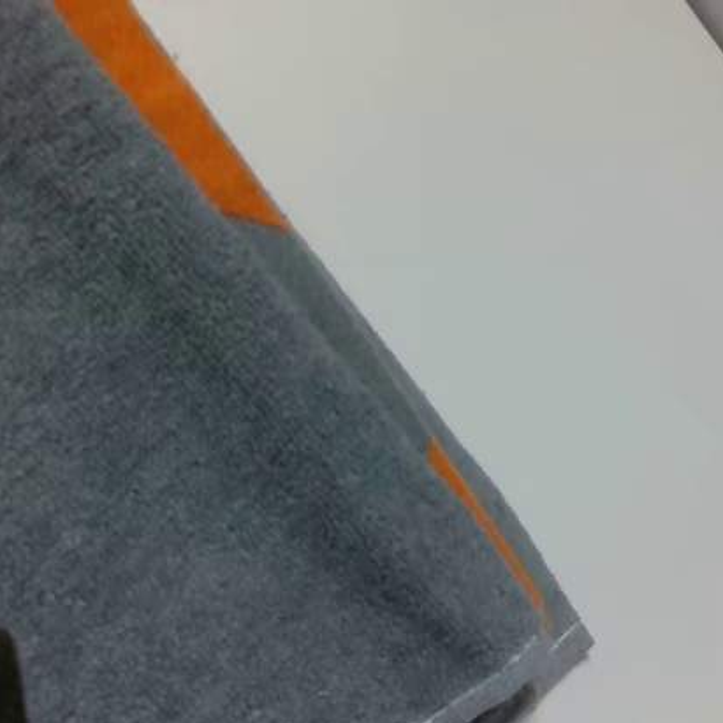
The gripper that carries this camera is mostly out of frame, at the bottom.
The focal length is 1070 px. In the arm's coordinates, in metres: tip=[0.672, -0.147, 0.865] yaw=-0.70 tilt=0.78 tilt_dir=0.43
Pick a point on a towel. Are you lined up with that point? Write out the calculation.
Towel: pixel (129, 440)
Going straight down, the gripper lands at: (194, 714)
Gap right in the image ≈ -0.015 m
Gap up in the image ≈ 0.052 m
Image right, in the arm's axes = (cos(yaw), sin(yaw)) = (cos(-0.70), sin(-0.70)) = (0.765, -0.644)
Image up, in the arm's axes = (-sin(yaw), cos(yaw)) = (0.644, 0.765)
Move = gap right × image right + gap up × image up = -0.015 × (0.765, -0.644) + 0.052 × (0.644, 0.765) = (0.022, 0.049) m
New position = tip + move = (0.672, -0.147) + (0.022, 0.049) = (0.694, -0.098) m
Distance to move = √(0.022² + 0.049²) = 0.054 m
Lined up (within 0.02 m)? 0.054 ≥ 0.02, so no
